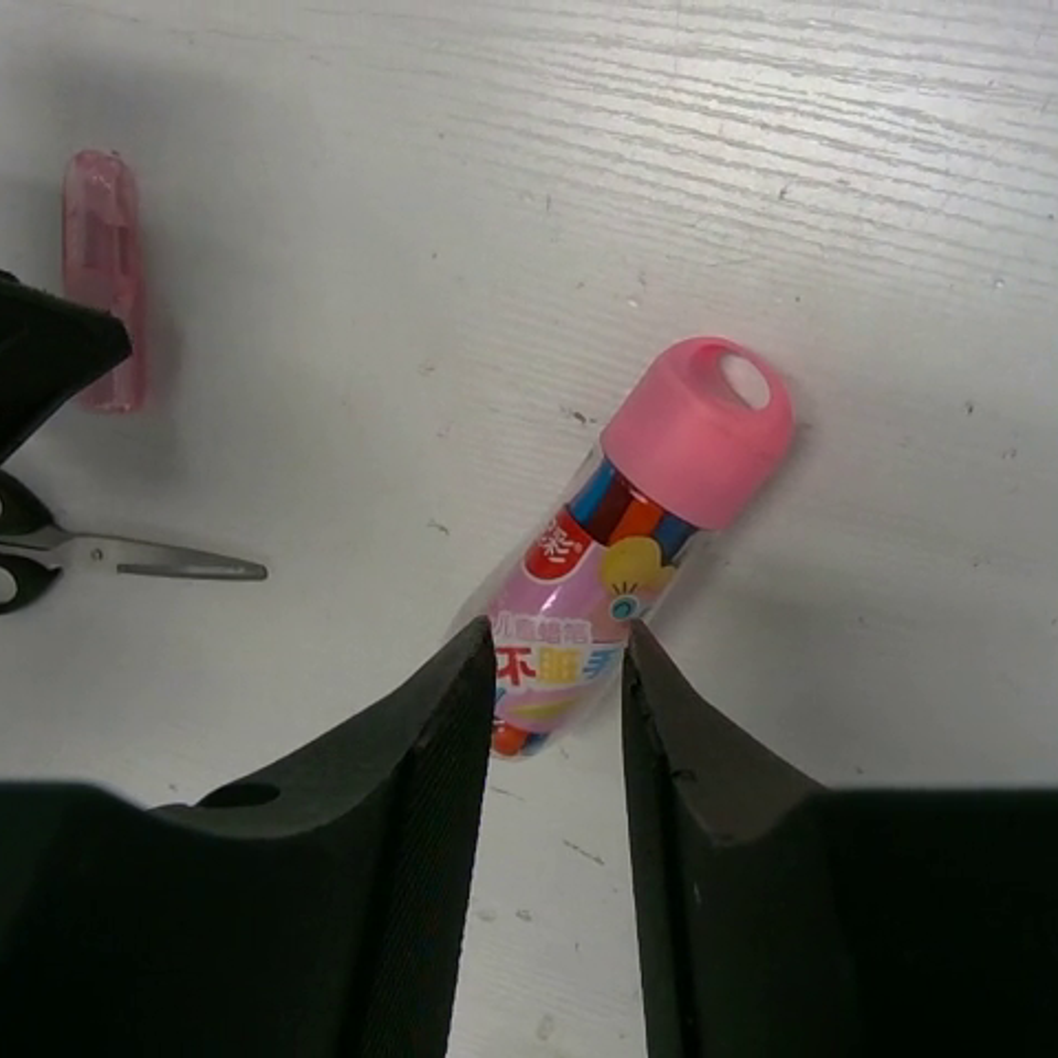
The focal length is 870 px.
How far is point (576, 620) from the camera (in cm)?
23.6
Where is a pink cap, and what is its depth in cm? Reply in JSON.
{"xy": [693, 435], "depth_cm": 21.5}
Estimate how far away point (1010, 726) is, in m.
0.25
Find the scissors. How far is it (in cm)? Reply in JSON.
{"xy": [16, 541], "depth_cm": 33.7}
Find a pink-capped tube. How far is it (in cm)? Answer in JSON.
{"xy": [100, 188], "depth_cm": 27.9}
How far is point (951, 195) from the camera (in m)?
0.22
